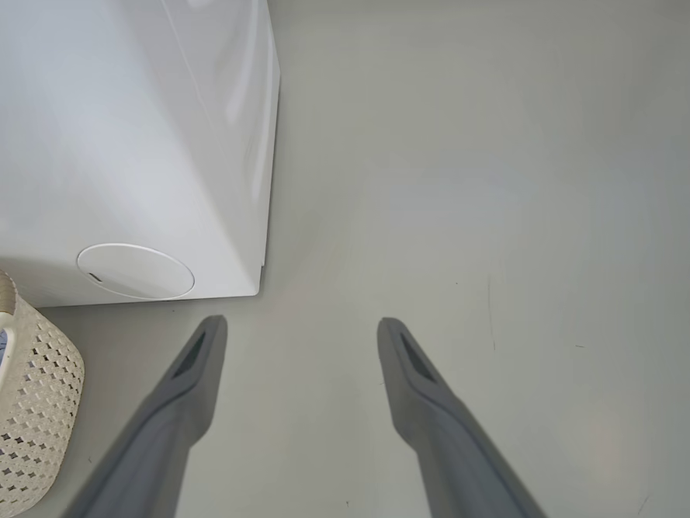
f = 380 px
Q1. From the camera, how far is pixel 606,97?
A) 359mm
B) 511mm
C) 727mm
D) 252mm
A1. B) 511mm

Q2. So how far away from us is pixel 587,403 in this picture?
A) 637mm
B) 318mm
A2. B) 318mm

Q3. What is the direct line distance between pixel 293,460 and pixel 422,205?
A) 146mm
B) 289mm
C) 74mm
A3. B) 289mm

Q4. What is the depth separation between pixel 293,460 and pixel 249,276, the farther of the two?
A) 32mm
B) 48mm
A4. B) 48mm

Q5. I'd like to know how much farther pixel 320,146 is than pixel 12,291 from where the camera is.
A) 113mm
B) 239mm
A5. B) 239mm

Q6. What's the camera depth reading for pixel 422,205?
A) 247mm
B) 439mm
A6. B) 439mm

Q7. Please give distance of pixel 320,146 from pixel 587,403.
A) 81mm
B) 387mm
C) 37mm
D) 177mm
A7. B) 387mm

